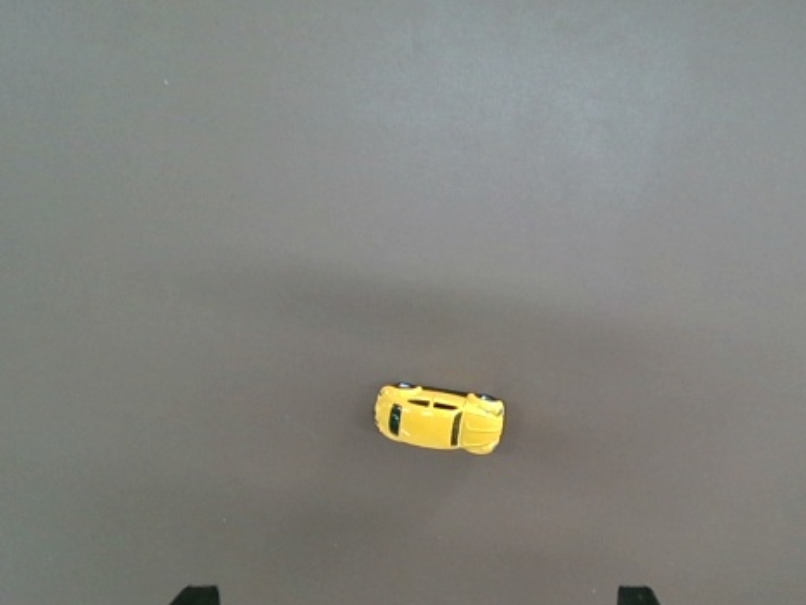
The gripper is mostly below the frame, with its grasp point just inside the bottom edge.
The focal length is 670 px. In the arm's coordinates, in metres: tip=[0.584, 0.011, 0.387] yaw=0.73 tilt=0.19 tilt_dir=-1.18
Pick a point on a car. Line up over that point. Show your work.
Car: pixel (413, 415)
Spot straight below the gripper: (479, 294)
Offset right in the picture ~ -0.052 m
Offset up in the picture ~ -0.089 m
Picture right, in the arm's axes = (cos(yaw), sin(yaw)) = (cos(0.73), sin(0.73)) = (0.745, 0.667)
Picture up, in the arm's axes = (-sin(yaw), cos(yaw)) = (-0.667, 0.745)
Move = offset right * picture right + offset up * picture up = -0.052 * (0.745, 0.667) + (-0.089) * (-0.667, 0.745) = (0.021, -0.101) m
Goal = tip + move = (0.584, 0.011) + (0.021, -0.101) = (0.605, -0.090) m
Distance to move = sqrt(0.021**2 + (-0.101)**2) = 0.103 m
Already lined up (within 0.02 m)? 0.103 >= 0.02, so no
